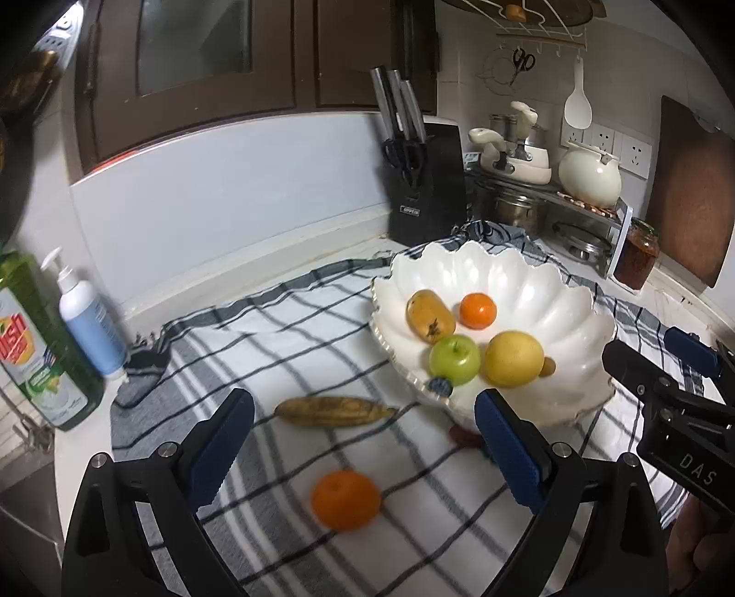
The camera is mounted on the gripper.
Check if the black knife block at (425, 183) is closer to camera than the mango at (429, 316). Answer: no
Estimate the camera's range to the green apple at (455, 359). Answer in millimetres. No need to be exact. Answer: 237mm
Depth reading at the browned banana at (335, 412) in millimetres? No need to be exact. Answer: 223mm
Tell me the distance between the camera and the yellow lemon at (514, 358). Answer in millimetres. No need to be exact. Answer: 226mm
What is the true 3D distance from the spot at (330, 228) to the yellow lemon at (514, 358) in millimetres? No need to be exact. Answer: 367mm
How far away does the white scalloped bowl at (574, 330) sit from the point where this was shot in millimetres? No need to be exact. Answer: 281mm
